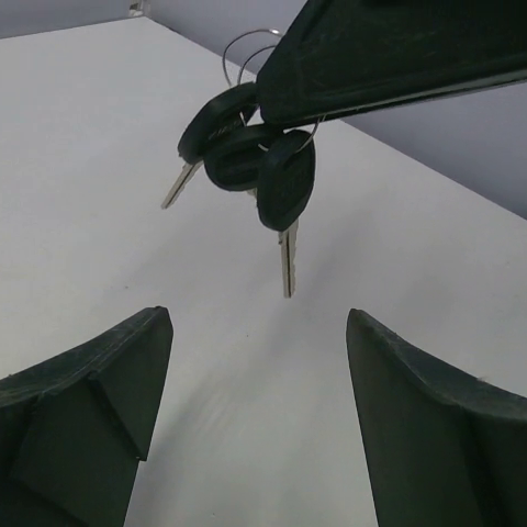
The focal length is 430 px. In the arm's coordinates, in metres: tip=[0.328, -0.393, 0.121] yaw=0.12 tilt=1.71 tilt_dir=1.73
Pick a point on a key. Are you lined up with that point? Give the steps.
Key: pixel (233, 159)
Spot straight below the gripper: (200, 448)
Gap right in the picture: about -0.022 m, after correcting for the viewing angle (in raw pixels, the point is right of the landing spot)
Gap up in the picture: about 0.013 m
Picture right, in the arm's axes = (cos(yaw), sin(yaw)) = (cos(0.12), sin(0.12)) = (0.993, 0.120)
Picture up, in the arm's axes = (-sin(yaw), cos(yaw)) = (-0.120, 0.993)
Move = gap right * picture right + gap up * picture up = -0.022 * (0.993, 0.120) + 0.013 * (-0.120, 0.993) = (-0.023, 0.010) m
New position = tip + move = (0.328, -0.393) + (-0.023, 0.010) = (0.305, -0.383) m
Distance to move = sqrt((-0.023)^2 + 0.010^2) = 0.025 m
Lined up (within 0.02 m)? 0.025 >= 0.02, so no
